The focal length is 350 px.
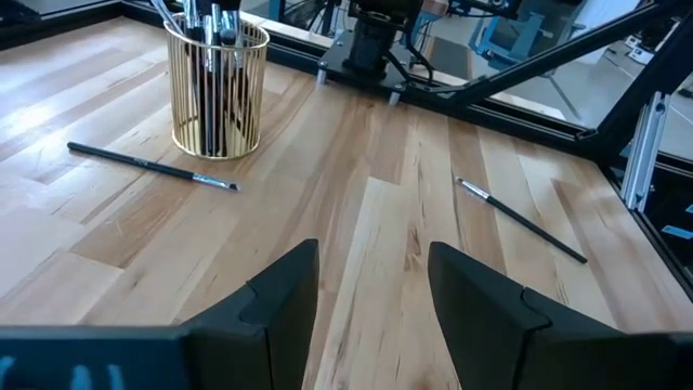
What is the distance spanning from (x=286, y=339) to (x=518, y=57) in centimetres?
271.6

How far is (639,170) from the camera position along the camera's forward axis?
435mm

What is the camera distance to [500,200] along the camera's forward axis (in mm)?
376

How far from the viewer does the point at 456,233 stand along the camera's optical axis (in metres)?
0.32

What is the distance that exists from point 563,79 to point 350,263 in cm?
388.8

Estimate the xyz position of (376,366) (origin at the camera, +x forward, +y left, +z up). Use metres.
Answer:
(0.208, -0.016, -0.101)

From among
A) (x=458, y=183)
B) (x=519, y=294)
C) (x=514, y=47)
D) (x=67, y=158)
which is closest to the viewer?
(x=519, y=294)

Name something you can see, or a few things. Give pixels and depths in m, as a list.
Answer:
- cup [217,88]: 0.284 m

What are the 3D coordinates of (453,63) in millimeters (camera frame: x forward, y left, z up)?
(3100, -924, 1193)

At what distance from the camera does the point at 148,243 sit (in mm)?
236

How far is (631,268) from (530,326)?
1.231ft

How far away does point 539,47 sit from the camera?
88.58 inches

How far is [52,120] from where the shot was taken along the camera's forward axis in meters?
0.30

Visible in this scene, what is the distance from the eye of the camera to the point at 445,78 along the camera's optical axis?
61.1 centimetres

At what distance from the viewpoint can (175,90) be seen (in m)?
0.29

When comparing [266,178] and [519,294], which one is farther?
[266,178]

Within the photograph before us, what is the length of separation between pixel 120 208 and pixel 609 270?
1.387ft

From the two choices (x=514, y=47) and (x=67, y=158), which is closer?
(x=67, y=158)
